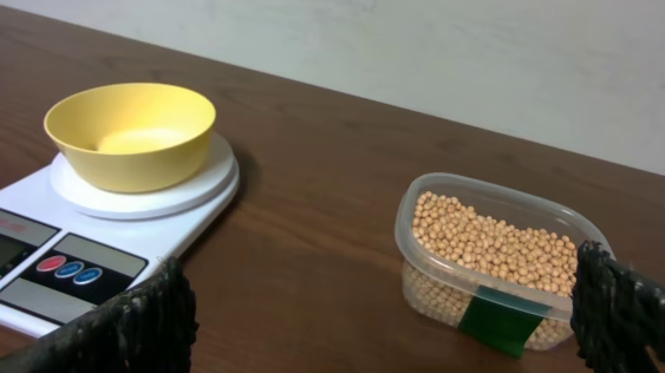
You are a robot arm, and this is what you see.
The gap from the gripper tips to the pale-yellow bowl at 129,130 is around 0.341 meters.
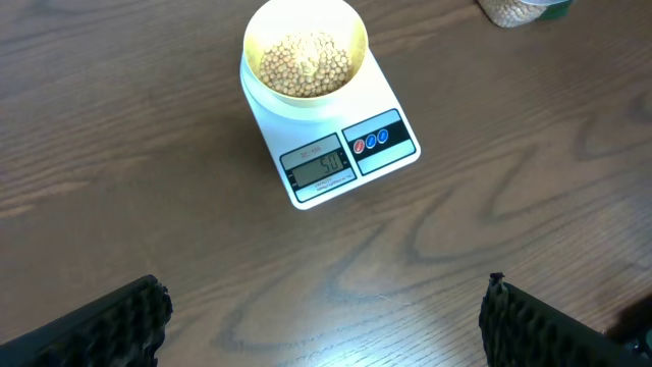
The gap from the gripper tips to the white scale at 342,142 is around 0.273 meters.
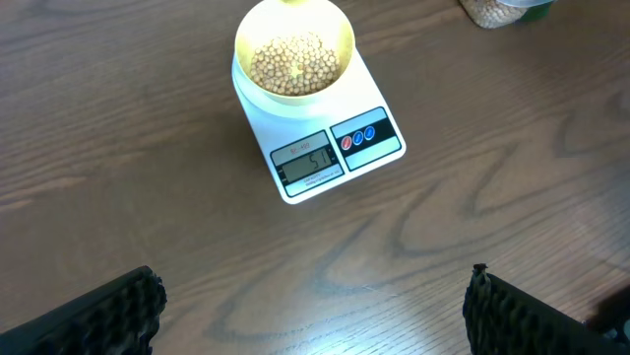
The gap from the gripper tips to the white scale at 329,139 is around 0.273 meters.
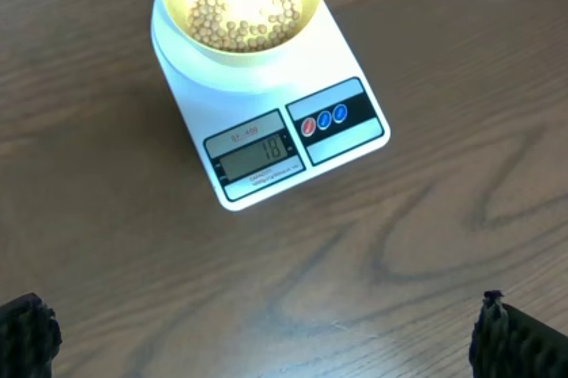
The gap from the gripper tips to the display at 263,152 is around 0.263 meters.
